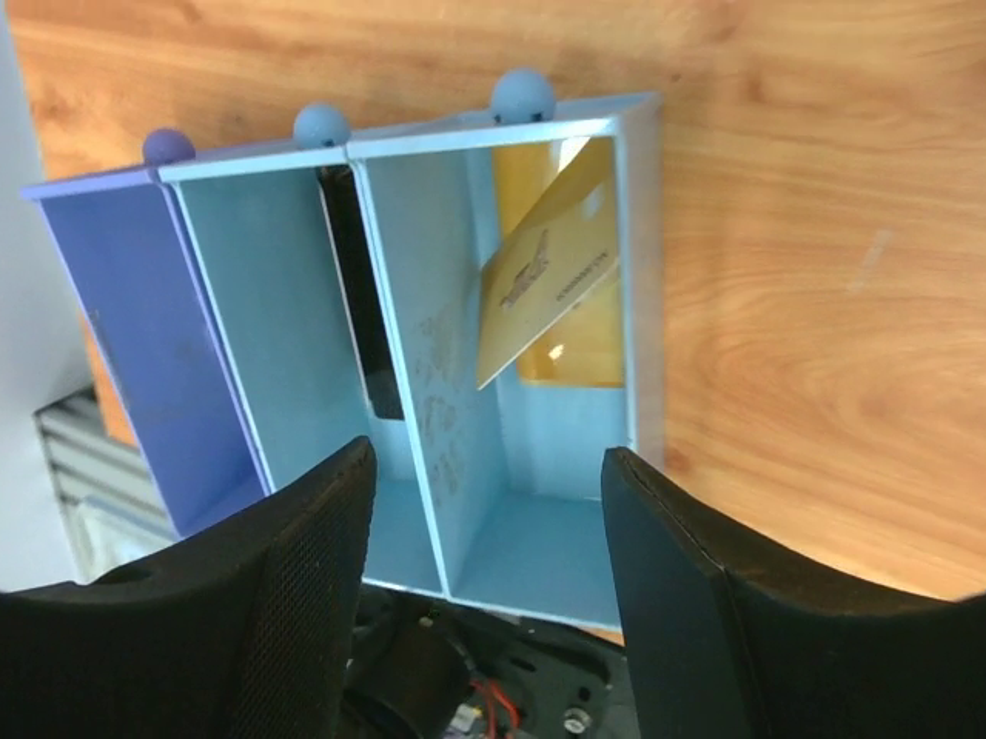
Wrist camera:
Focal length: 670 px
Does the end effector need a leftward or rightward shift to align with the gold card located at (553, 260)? right
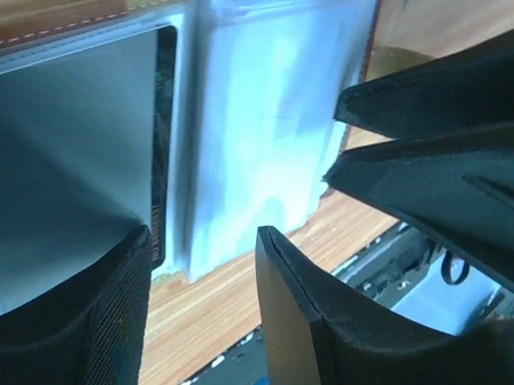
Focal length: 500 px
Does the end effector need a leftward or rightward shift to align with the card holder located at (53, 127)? left
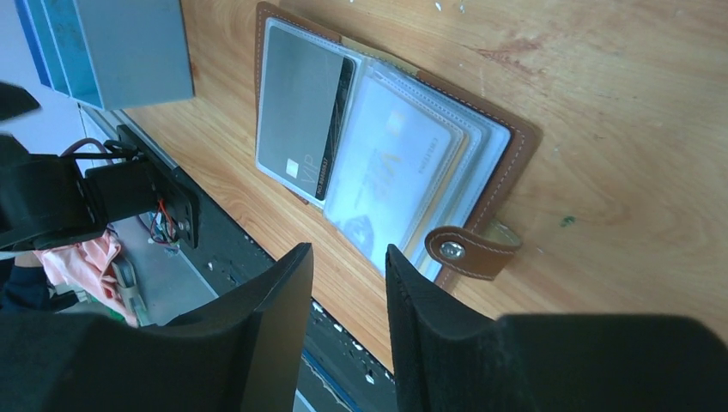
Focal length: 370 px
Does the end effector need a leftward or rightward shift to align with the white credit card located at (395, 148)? right
